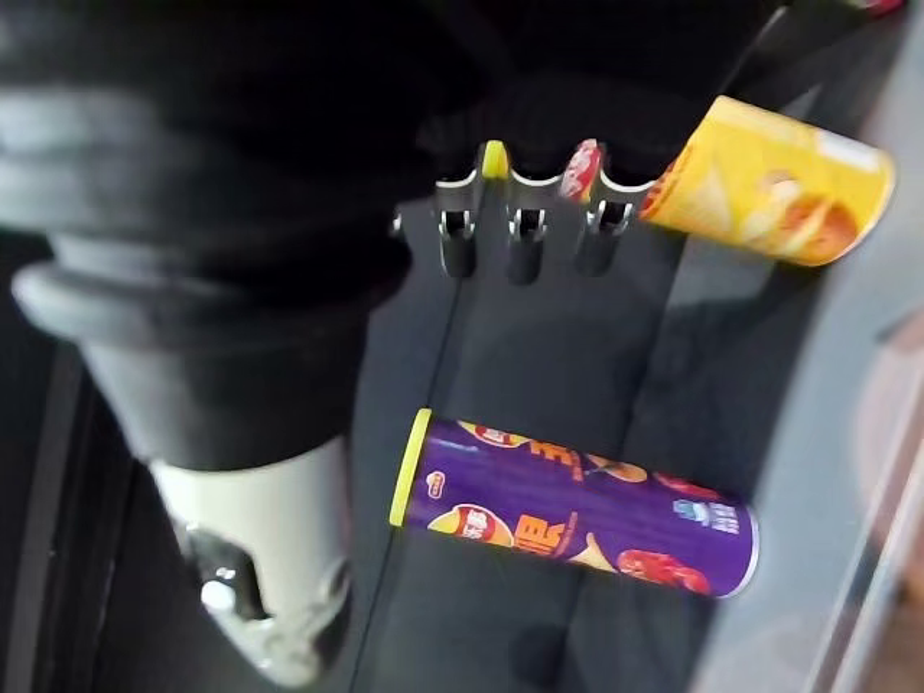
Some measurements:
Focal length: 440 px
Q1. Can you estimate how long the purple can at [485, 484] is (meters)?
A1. It measures roughly 0.19 meters.

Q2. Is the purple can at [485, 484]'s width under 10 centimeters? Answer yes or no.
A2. Yes.

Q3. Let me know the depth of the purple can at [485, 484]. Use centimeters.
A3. Depth: 21 centimeters.

